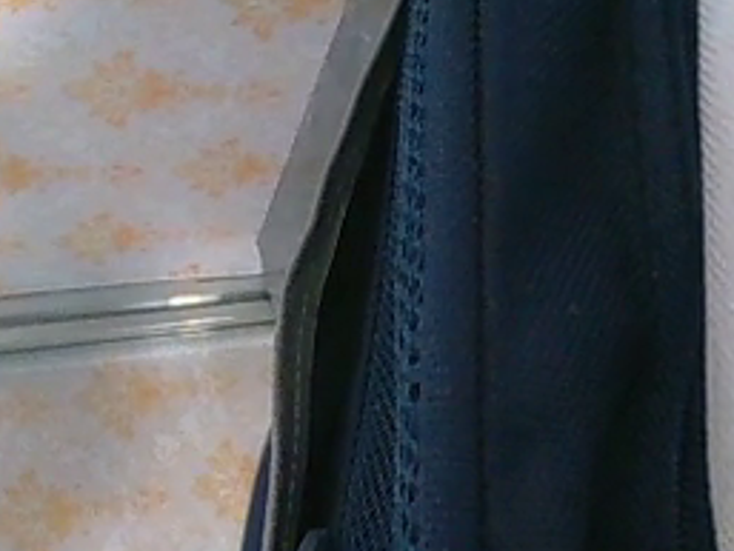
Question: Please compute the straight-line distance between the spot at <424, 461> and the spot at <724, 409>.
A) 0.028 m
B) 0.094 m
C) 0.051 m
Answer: A)

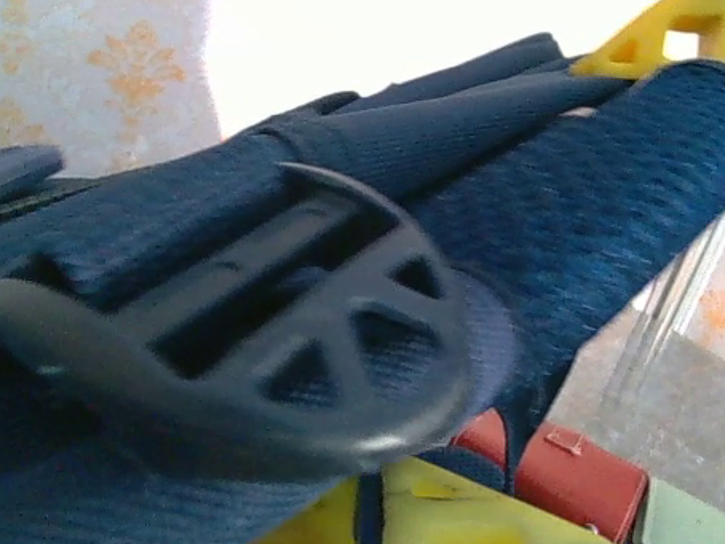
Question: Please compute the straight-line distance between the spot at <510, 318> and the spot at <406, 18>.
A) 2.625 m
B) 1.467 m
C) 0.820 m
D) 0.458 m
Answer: D)

